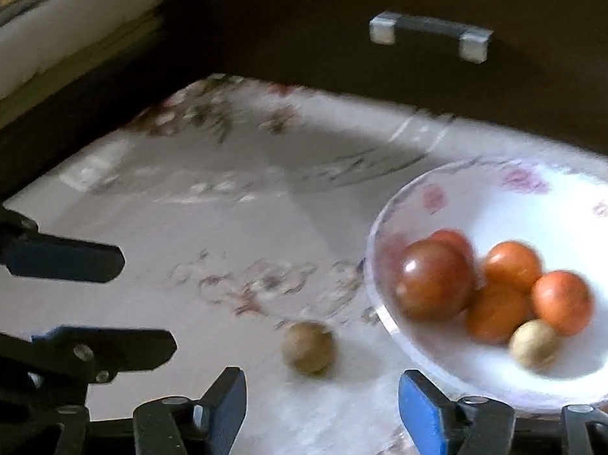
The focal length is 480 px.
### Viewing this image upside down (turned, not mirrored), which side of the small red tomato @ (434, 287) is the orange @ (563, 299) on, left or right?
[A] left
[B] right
A

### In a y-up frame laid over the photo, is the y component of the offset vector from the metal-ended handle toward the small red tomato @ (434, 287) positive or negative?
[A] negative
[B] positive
A

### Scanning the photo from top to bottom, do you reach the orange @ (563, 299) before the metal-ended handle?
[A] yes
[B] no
B

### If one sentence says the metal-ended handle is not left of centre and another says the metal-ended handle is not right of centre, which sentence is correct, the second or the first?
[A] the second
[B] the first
B

